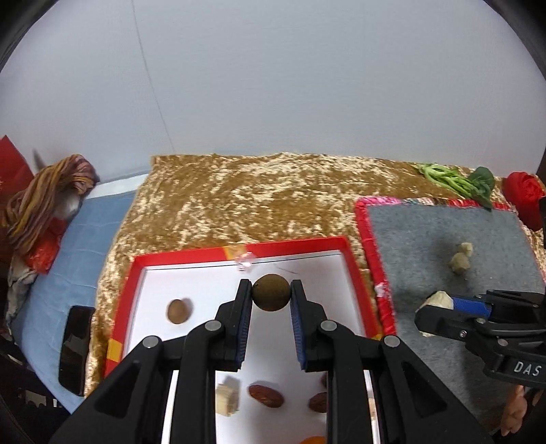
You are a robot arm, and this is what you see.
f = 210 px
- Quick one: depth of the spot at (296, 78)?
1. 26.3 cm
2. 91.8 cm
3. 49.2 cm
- 1
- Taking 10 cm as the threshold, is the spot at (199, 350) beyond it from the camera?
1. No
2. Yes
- 1
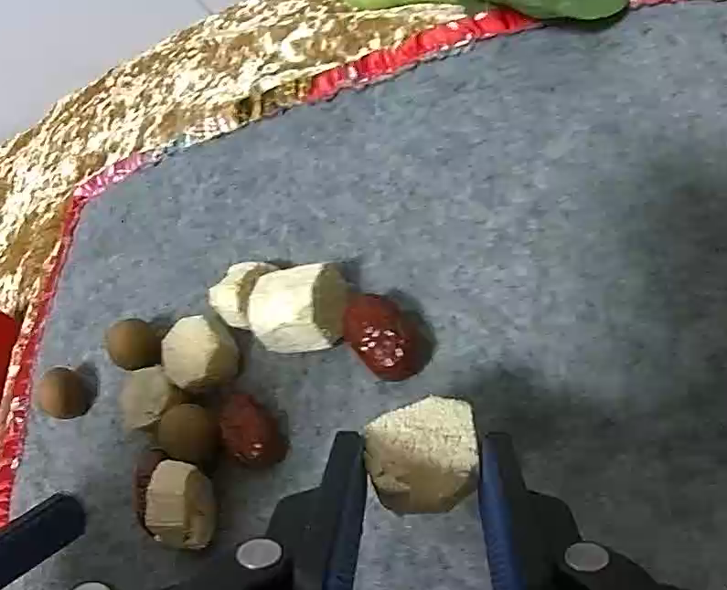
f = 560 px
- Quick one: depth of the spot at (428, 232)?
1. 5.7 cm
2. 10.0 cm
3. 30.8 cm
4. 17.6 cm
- 4
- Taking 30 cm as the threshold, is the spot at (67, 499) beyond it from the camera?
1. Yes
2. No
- 2
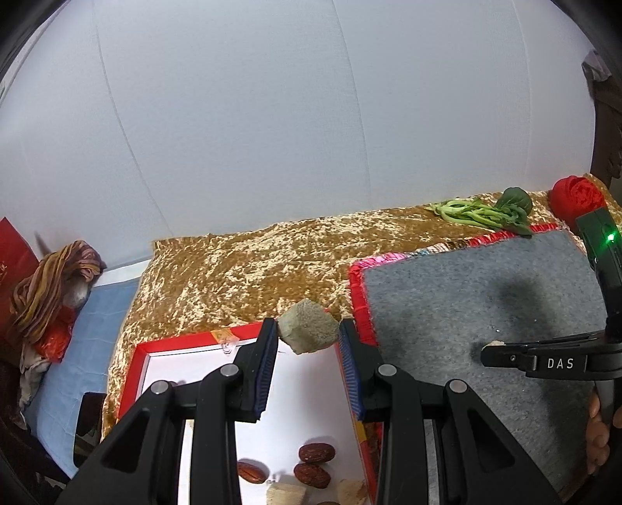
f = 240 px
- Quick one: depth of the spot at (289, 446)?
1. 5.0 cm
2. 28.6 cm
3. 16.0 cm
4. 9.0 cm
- 3
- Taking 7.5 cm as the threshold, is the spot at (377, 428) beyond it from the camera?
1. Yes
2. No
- 1
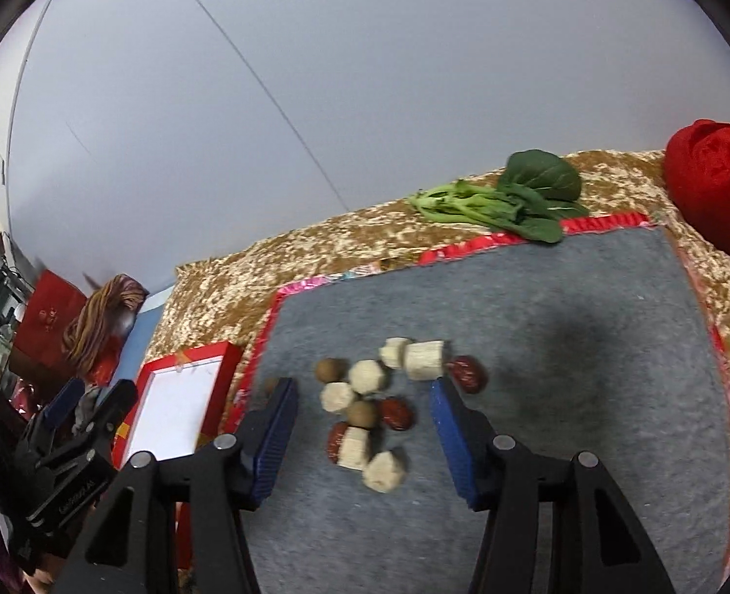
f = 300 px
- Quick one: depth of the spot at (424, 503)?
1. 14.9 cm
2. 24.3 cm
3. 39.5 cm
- 1
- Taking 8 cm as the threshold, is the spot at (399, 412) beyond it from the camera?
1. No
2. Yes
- 2
